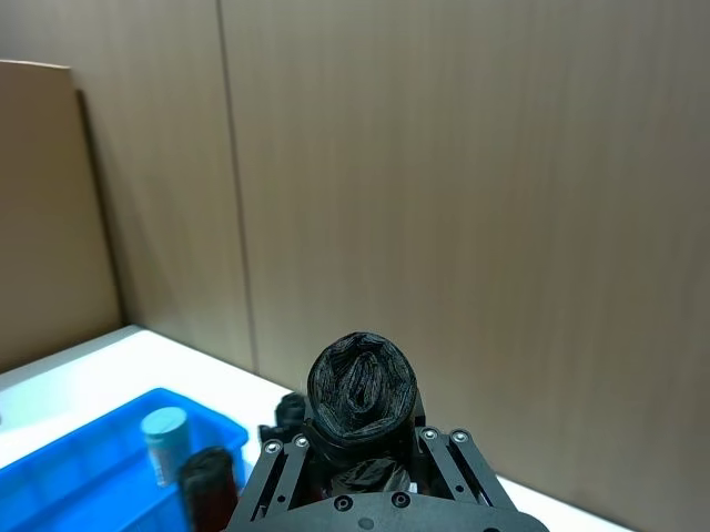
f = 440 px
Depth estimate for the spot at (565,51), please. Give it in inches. around 14.4 inches
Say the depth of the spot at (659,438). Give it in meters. around 0.408 meters
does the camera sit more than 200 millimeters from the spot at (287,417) yes
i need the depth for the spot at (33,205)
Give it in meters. around 0.778 meters
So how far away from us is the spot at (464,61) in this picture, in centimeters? around 41.7 centimeters
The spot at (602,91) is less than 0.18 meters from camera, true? no
